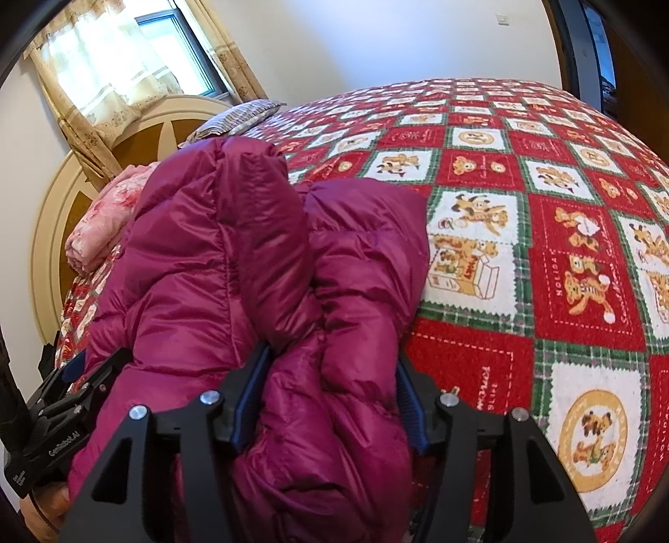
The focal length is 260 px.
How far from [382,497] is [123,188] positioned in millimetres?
1042

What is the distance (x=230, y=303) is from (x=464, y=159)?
28.1 cm

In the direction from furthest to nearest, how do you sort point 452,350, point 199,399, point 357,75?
point 357,75
point 452,350
point 199,399

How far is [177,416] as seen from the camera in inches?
2.56

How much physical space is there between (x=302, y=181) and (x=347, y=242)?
0.796 ft

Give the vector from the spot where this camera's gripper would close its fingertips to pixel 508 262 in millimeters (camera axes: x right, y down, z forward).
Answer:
(119, -52, 9)

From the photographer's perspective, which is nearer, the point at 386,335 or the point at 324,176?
the point at 386,335

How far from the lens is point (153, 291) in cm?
12.3

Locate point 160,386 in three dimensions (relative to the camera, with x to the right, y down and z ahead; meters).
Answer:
(-0.076, 0.046, 0.093)

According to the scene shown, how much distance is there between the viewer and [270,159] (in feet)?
0.376

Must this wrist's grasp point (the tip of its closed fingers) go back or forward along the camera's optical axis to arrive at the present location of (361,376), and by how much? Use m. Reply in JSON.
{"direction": "back", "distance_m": 0.042}

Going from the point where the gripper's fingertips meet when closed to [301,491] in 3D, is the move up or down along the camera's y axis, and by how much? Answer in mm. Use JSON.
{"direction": "down", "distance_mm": 31}

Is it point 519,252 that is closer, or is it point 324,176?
point 519,252

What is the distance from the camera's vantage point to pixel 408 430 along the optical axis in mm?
74

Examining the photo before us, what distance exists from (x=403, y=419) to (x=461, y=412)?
2.4cm

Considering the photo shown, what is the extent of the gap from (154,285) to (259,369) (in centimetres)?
8.9

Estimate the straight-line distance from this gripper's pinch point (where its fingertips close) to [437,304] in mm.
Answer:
70

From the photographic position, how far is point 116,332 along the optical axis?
5.48 inches

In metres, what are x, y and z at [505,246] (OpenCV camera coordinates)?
(0.126, -0.027, 0.146)

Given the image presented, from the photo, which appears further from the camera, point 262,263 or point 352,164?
point 352,164

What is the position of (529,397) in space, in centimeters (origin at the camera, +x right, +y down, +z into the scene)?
(9.6, 5.3, 8.4)

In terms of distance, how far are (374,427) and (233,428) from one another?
47 millimetres

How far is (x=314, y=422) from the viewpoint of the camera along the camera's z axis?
78mm

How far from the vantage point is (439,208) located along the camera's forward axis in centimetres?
19.6

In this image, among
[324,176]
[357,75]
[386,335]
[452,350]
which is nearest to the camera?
[386,335]

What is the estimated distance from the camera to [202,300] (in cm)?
11.9

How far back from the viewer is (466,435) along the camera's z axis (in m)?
0.054
